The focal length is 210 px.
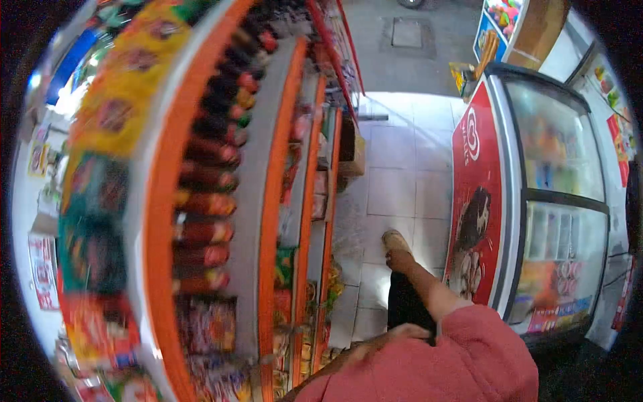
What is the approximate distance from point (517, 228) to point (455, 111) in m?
1.173

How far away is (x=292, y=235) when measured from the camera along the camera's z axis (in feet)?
1.866

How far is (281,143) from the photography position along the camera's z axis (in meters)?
0.434

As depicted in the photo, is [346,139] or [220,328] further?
[346,139]

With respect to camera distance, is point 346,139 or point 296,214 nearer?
point 296,214

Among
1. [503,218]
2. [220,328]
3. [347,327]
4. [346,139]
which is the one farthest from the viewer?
[347,327]

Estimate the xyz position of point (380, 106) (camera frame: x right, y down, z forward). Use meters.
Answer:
(0.381, -0.710, 1.296)

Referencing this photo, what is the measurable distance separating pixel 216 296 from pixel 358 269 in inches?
36.40

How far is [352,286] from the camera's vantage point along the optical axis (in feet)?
3.764

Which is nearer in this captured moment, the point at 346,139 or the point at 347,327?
the point at 346,139

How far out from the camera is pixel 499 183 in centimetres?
49.2

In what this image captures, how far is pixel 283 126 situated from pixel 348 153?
548mm

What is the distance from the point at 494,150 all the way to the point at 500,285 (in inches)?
17.88

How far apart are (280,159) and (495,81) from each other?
2.548ft

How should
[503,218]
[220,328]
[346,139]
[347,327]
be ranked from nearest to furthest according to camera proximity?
[220,328] → [503,218] → [346,139] → [347,327]

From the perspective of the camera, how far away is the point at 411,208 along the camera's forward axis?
1195mm

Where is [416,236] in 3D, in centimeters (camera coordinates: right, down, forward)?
(55.0, 18.2, 116.7)

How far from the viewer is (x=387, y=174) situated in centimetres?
125.9

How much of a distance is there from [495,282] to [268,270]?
63.8 cm

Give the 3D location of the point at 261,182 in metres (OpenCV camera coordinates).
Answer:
(-0.135, -0.051, 0.406)

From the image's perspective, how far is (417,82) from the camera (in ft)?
4.885

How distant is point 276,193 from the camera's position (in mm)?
425

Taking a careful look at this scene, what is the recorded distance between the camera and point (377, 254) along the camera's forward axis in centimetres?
121.1
